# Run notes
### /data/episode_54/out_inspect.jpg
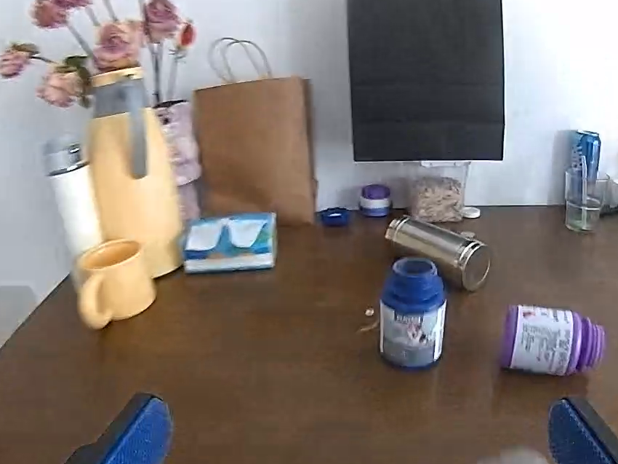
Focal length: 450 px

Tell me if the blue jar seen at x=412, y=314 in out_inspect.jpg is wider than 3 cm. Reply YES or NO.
YES
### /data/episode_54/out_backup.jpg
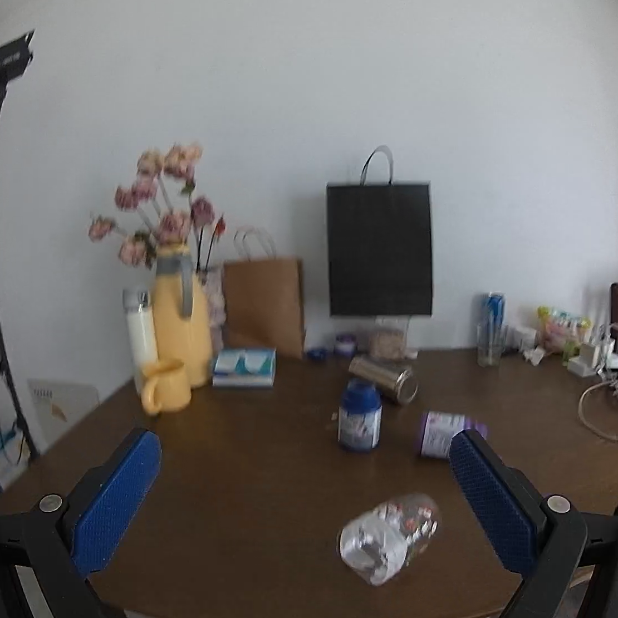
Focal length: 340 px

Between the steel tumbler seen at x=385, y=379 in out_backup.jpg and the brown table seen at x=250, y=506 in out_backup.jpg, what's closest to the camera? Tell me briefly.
The brown table is closest.
